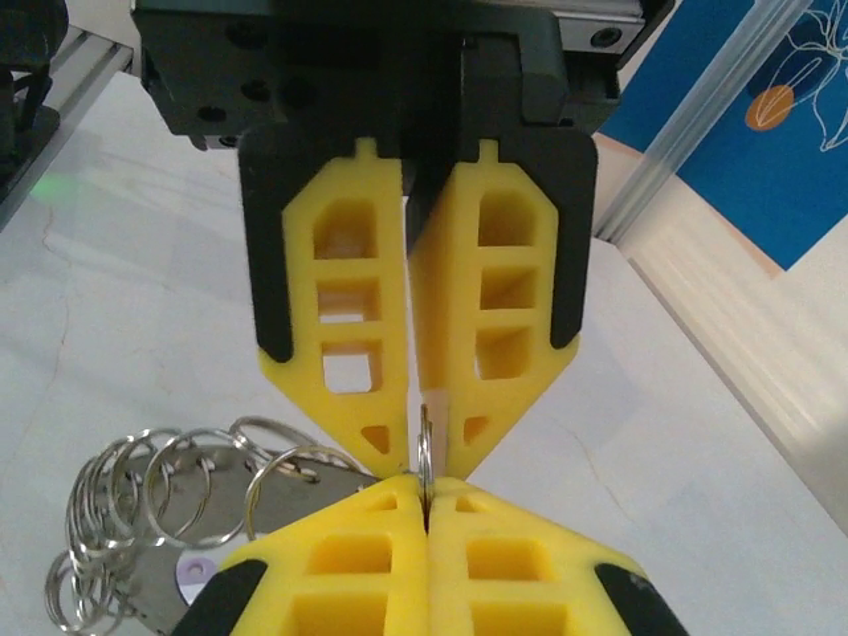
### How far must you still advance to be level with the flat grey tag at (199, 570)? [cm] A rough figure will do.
approximately 7 centimetres

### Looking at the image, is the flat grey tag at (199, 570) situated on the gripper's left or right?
left

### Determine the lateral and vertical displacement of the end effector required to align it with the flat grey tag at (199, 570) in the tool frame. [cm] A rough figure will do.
left 9 centimetres / down 12 centimetres

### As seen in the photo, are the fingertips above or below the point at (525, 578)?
above

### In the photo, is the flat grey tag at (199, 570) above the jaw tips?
no

